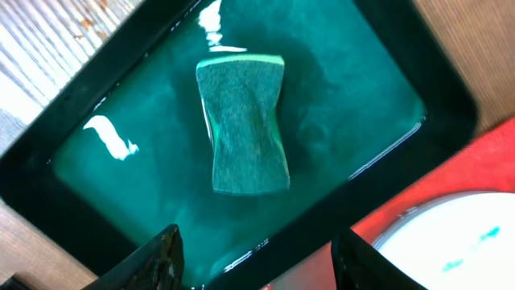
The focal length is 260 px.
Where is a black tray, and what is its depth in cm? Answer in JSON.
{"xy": [42, 198], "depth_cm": 18.8}
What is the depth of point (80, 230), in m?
0.197
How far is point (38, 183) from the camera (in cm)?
19.2
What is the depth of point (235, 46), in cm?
18.0
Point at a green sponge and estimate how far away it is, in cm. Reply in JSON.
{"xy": [238, 79], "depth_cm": 15.6}
